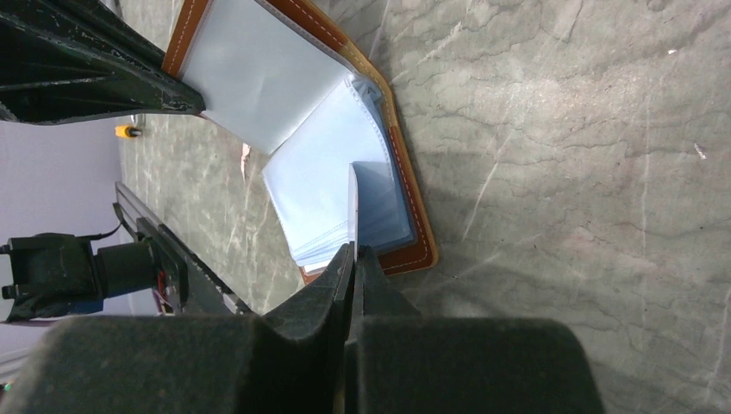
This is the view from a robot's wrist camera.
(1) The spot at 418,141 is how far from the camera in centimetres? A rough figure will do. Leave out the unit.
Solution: 15
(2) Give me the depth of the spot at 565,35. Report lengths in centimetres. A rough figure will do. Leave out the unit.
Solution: 11
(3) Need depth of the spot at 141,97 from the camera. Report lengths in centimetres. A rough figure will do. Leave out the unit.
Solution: 18
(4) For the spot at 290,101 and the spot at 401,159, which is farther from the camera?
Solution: spot at 290,101
